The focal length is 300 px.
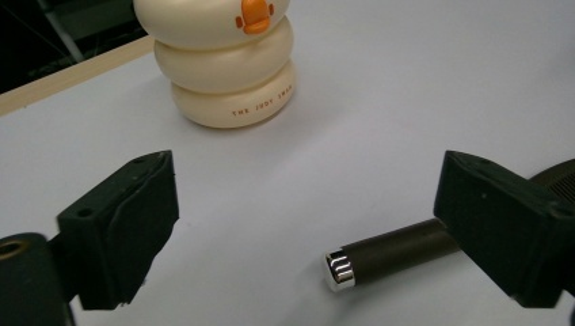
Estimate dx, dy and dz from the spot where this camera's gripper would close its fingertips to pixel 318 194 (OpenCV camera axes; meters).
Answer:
(0.009, 0.018, 0.073)

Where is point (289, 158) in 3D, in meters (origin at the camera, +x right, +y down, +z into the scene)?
(0.001, -0.003, 0.207)

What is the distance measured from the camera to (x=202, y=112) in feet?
0.710

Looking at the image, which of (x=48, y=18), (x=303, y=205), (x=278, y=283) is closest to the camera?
(x=278, y=283)

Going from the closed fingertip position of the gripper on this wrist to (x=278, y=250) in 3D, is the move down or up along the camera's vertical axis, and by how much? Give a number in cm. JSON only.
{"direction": "down", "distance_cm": 4.6}

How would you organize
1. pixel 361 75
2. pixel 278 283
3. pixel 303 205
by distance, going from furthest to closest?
pixel 361 75 → pixel 303 205 → pixel 278 283

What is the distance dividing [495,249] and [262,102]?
0.173 metres

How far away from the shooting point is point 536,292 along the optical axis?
63mm

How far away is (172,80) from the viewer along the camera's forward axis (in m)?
0.209

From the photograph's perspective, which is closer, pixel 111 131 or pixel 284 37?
pixel 284 37

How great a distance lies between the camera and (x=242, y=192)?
0.624ft

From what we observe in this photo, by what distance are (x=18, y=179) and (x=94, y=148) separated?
5.3 cm

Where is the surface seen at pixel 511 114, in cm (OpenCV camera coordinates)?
(17.0, -3.7, 22.1)

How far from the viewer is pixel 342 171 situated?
0.196 m

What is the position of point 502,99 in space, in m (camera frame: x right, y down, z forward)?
(0.171, -0.050, 0.233)

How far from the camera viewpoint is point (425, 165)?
0.195 m

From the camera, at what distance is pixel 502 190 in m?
0.070

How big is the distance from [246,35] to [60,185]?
0.166 meters

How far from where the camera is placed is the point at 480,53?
0.280 metres

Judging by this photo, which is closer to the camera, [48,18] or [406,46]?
[406,46]

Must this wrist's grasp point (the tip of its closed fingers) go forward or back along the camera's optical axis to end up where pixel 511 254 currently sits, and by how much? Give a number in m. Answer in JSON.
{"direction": "back", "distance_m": 0.044}

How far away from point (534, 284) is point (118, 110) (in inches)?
11.58

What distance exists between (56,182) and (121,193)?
186mm

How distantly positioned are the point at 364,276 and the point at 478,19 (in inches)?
13.31

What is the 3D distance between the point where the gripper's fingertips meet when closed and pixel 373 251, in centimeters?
5.6

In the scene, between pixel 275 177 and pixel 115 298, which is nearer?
pixel 115 298

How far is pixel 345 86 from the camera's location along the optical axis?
260mm
